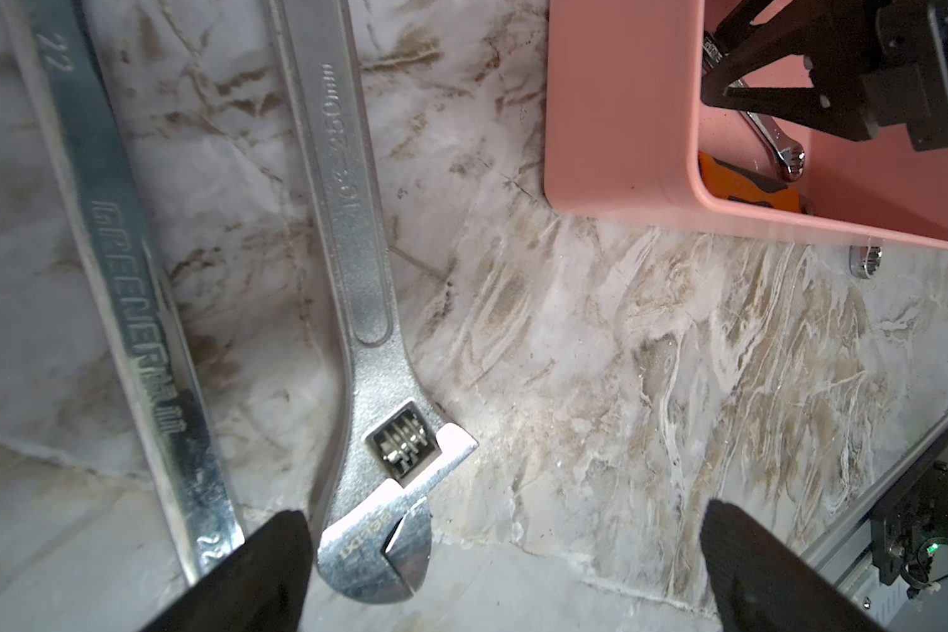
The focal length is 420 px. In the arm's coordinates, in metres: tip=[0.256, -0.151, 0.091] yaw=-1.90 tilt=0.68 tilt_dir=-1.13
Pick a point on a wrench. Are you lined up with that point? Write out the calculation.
Wrench: at (403, 448)
Where the gripper would land if lowered vertically: (415, 433)
Gap right in the image ~ -0.005 m
Gap up in the image ~ -0.004 m
Image right, in the arm's axes = (cos(yaw), sin(yaw)) = (cos(-1.90), sin(-1.90)) = (-0.323, -0.946)
Image up, in the arm's axes = (-sin(yaw), cos(yaw)) = (0.946, -0.323)
Move = gap right * image right + gap up * image up = -0.005 * (-0.323, -0.946) + (-0.004) * (0.946, -0.323) = (-0.002, 0.006) m
Target = tip + move = (0.256, -0.151) + (-0.002, 0.006) = (0.254, -0.145) m
Length of the move = sqrt((-0.002)**2 + 0.006**2) = 0.006 m
Lined up (within 0.02 m)? 0.006 < 0.02, so yes
